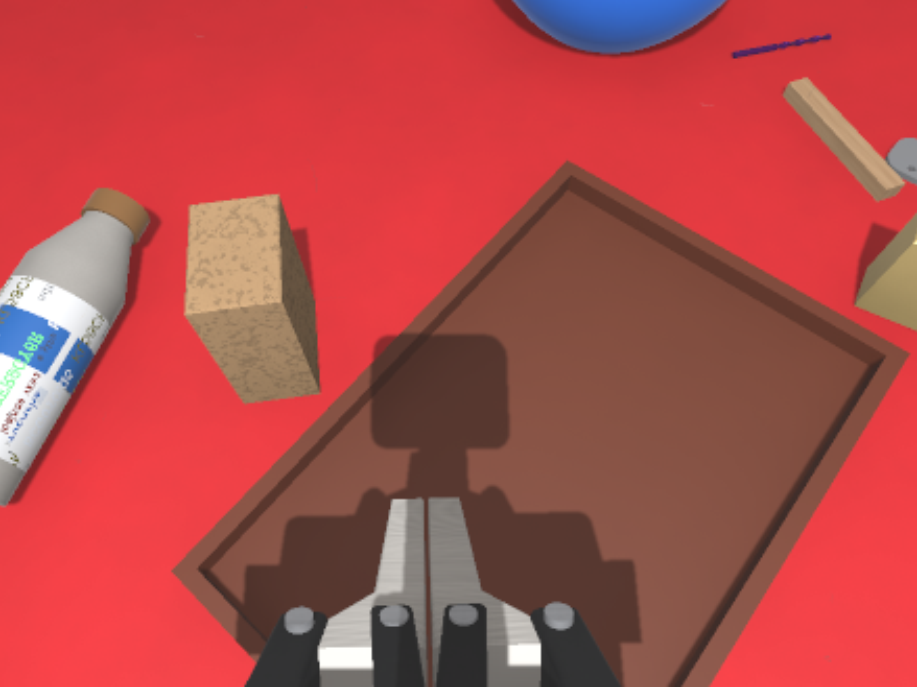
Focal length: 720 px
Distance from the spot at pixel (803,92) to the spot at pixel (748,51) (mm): 46
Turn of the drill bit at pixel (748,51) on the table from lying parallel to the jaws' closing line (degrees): 11
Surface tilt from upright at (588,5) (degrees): 11
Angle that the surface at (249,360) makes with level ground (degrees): 90
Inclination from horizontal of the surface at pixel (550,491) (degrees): 0
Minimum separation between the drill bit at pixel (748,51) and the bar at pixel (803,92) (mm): 33
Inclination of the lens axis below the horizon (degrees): 63
